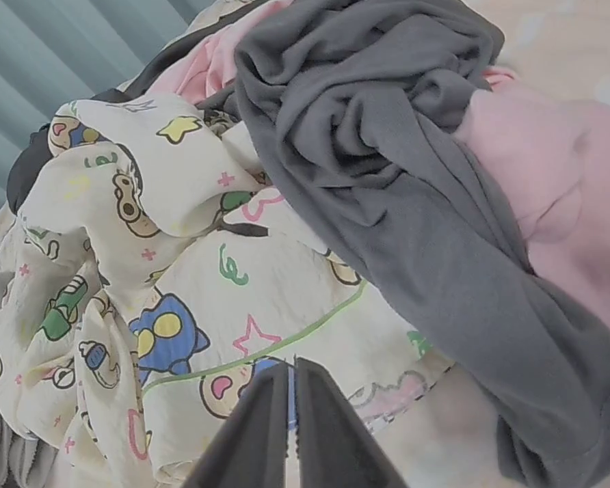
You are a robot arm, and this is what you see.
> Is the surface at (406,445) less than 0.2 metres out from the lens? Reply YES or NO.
YES.
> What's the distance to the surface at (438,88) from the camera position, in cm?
10.6 centimetres.
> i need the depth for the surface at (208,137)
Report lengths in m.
0.153 metres.
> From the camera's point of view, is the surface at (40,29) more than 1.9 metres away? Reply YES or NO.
NO.
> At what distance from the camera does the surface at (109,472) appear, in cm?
14.0 centimetres.
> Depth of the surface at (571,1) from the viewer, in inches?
6.7 inches.
